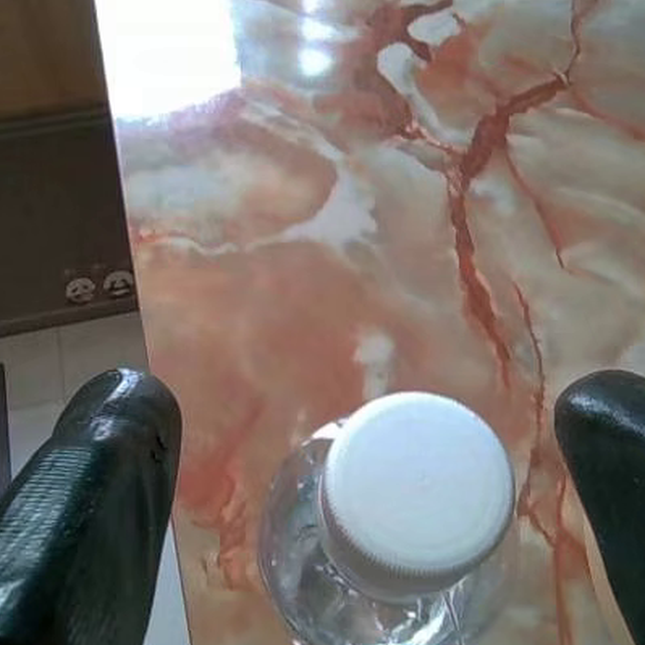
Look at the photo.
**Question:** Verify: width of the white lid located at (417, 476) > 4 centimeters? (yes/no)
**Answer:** no

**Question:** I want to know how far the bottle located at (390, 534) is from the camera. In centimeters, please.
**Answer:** approx. 9.0 centimeters

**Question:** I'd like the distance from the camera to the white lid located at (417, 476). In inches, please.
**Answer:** approx. 3.7 inches

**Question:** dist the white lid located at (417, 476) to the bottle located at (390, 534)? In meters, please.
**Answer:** approx. 0.009 meters

